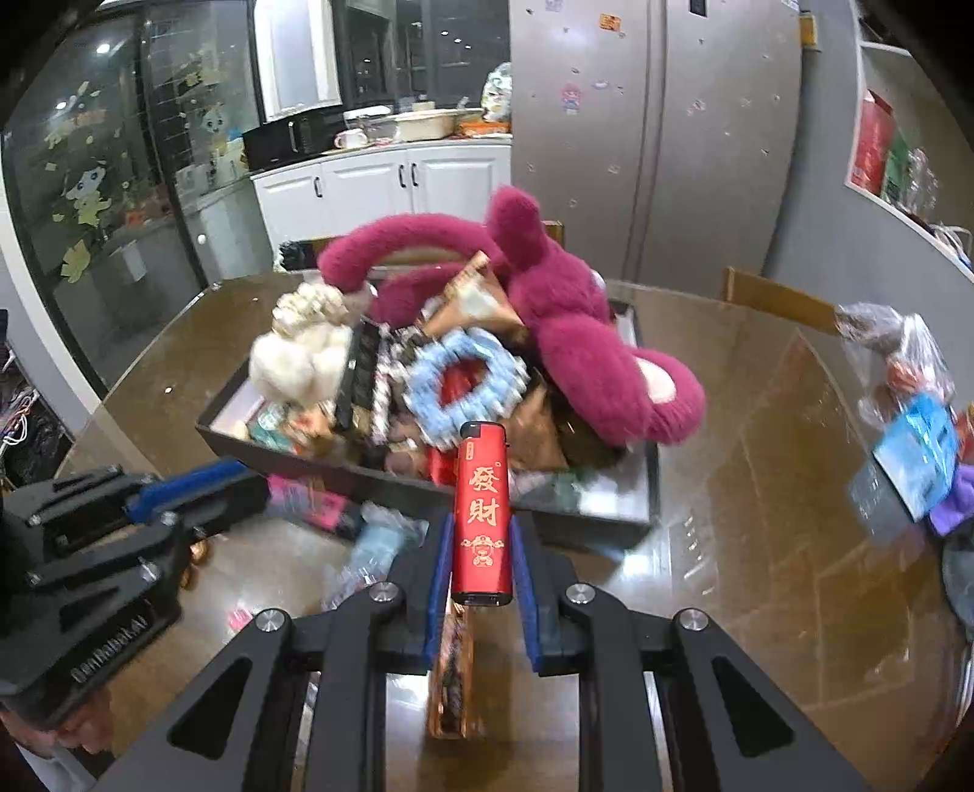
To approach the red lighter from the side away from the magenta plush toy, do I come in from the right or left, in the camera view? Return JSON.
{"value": "left"}
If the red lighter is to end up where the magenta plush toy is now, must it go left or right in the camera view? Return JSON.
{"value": "right"}
